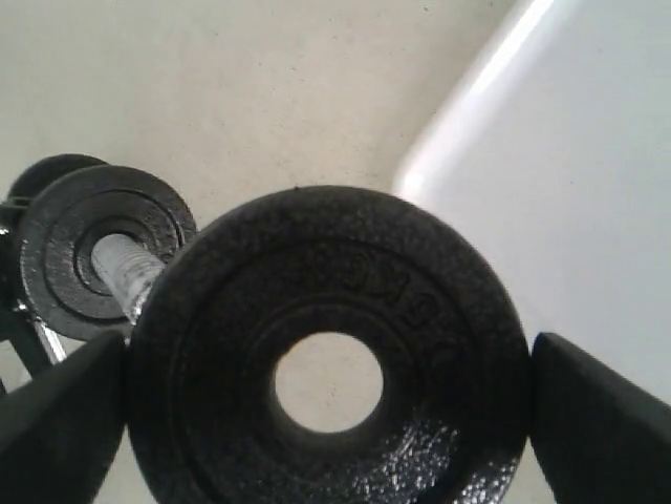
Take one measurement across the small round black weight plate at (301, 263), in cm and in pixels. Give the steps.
Physical span ≈ 7.2 cm
Opposite edges: (131, 345), (525, 345)
Span in pixels = 525 - 131 = 394 px
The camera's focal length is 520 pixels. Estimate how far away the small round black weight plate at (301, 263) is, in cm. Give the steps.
Distance from the camera = focal length × physical span / span in pixels = 520 × 7.2 / 394 = 9.5 cm
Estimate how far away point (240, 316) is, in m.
0.094
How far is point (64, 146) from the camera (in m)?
0.507
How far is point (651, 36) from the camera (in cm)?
20.2
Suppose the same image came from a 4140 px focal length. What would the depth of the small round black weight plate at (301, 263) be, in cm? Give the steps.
Distance from the camera = focal length × physical span / span in pixels = 4140 × 7.2 / 394 = 75.7 cm
